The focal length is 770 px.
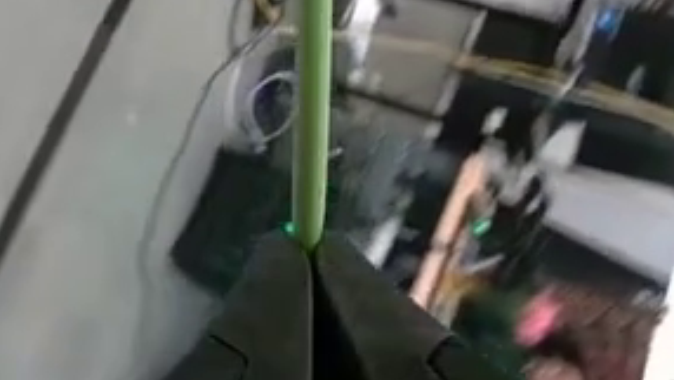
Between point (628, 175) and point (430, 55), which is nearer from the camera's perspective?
point (628, 175)

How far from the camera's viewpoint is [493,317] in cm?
300.2

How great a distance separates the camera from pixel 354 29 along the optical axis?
3314mm

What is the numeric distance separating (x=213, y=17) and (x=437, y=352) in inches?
99.97

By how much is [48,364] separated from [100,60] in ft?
3.113

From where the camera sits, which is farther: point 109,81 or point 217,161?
point 217,161

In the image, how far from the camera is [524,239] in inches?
123.66

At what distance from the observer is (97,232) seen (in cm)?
229.3

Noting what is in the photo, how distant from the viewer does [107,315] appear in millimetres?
2493

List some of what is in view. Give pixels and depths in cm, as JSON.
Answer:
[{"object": "thin green stem", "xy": [309, 237], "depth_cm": 10.3}]

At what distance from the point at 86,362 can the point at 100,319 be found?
15.0 centimetres

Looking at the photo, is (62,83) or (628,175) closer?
(62,83)

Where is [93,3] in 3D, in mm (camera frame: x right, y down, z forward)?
(-645, -491, 1919)

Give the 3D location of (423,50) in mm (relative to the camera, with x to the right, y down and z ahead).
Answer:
(379, -637, 3527)

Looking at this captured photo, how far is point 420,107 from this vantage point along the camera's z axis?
3.378 meters

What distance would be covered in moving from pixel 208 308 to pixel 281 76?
1029 mm

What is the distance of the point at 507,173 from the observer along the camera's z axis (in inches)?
126.01

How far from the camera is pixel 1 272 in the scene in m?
1.921
